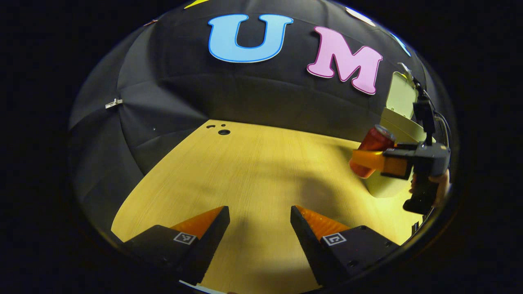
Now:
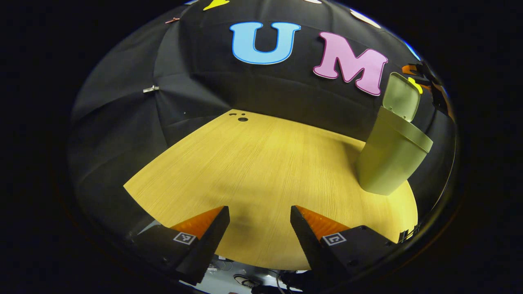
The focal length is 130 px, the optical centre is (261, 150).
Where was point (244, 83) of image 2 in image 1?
[223, 87]
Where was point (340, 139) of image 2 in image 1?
[335, 143]
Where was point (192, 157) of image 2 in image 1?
[173, 195]
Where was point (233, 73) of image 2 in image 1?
[209, 76]
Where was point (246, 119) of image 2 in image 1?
[228, 131]
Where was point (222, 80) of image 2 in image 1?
[195, 85]
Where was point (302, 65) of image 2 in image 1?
[294, 63]
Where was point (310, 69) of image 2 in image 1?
[304, 67]
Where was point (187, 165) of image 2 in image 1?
[171, 208]
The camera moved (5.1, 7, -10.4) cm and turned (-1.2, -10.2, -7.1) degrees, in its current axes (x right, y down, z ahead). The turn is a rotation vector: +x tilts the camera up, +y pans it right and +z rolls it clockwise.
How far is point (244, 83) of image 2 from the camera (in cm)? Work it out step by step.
Match in image 1: (223, 87)
Lens distortion: too large to triangulate
Estimated depth ≈ 58.2 cm
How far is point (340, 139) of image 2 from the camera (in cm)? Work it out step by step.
Match in image 1: (335, 143)
Lens distortion: too large to triangulate
Estimated depth ≈ 60.2 cm
